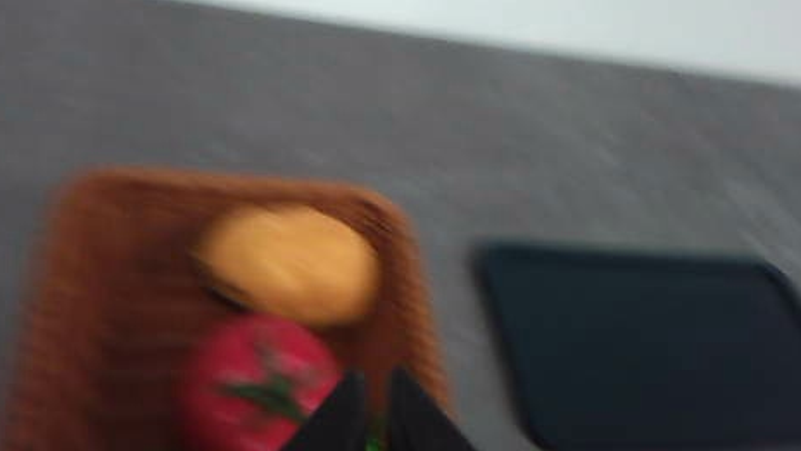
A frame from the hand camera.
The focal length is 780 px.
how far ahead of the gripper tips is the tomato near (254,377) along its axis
Close to 192 mm.
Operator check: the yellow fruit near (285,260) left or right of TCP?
Looks like left.
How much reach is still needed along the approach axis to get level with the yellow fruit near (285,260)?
It's 272 mm.
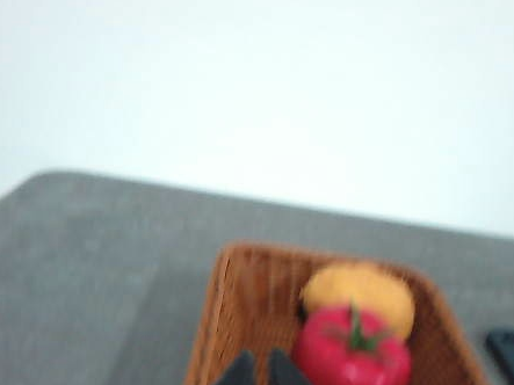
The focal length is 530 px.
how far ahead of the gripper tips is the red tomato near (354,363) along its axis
Close to 175 mm.
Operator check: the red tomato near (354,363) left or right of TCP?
Looks like right.
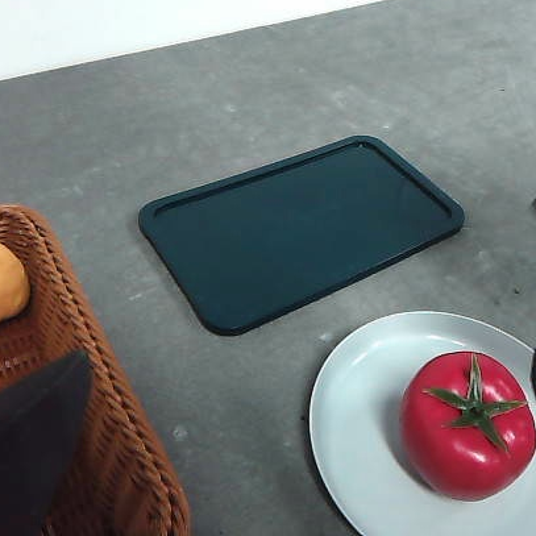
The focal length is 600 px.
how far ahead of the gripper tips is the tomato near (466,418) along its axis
Close to 181 mm.
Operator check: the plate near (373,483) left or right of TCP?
Looks like right.
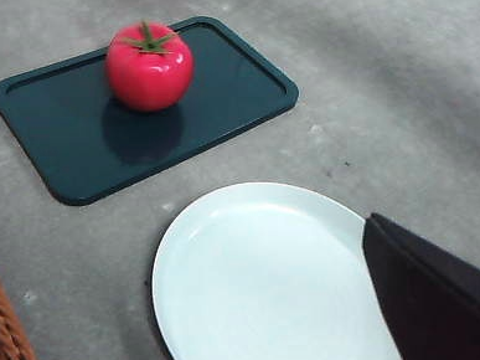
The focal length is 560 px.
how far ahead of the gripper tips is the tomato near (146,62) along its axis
Close to 365 mm.
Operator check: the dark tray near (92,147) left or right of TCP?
Looks like left.
